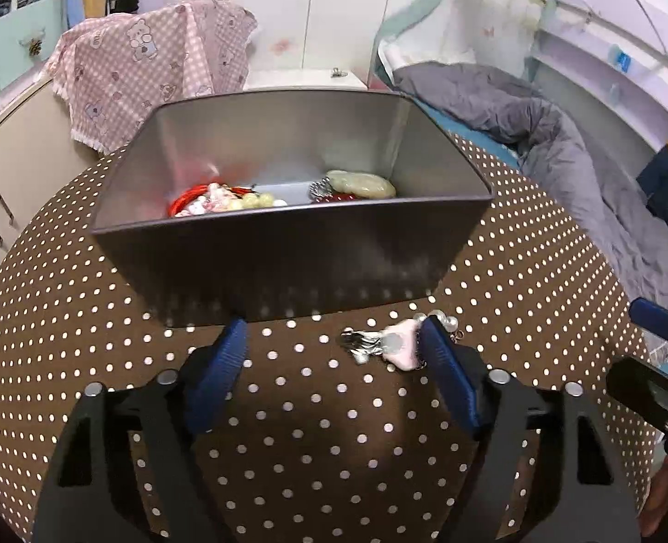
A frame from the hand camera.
depth of point (520, 219)
Reply in plain English. -> Point (520, 219) appears at a camera distance of 7 inches.
I'm wondering how far point (330, 486) is from point (190, 296). Reply in plain English. -> Point (190, 296) and point (330, 486) sit about 4 inches from each other.
From the camera, how far is point (190, 296)? Reply in plain English. -> Measured from the camera, point (190, 296) is 4 inches away.
